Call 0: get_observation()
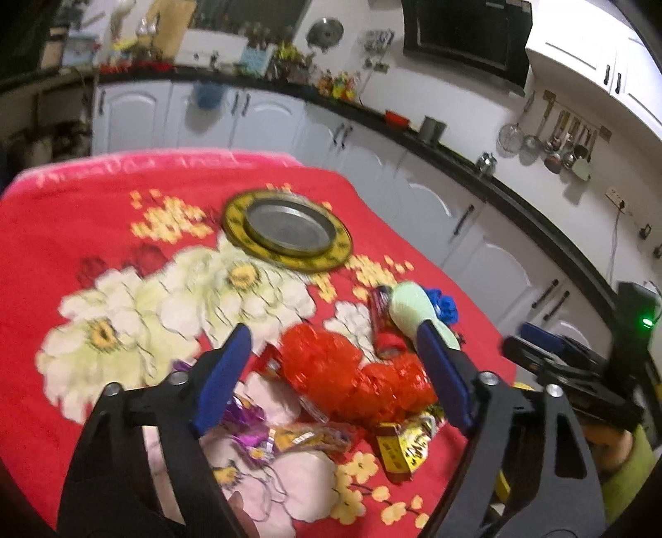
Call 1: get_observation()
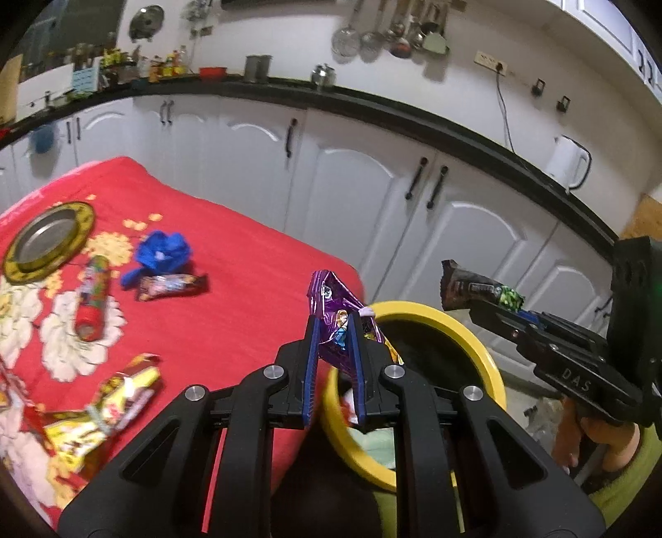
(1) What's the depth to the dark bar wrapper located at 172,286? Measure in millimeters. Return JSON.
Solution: {"estimate_mm": 216}
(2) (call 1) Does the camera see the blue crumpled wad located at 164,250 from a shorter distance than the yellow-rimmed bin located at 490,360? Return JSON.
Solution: {"estimate": true}
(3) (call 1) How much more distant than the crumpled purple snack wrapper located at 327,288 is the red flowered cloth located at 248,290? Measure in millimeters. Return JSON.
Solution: {"estimate_mm": 115}
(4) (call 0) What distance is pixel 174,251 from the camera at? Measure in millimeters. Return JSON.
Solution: {"estimate_mm": 243}
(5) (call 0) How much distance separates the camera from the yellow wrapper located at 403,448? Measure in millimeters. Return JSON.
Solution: {"estimate_mm": 151}
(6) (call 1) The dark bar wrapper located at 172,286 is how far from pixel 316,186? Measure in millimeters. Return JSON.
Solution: {"estimate_mm": 624}
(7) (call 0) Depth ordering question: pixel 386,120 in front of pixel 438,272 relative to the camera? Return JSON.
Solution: {"estimate": false}
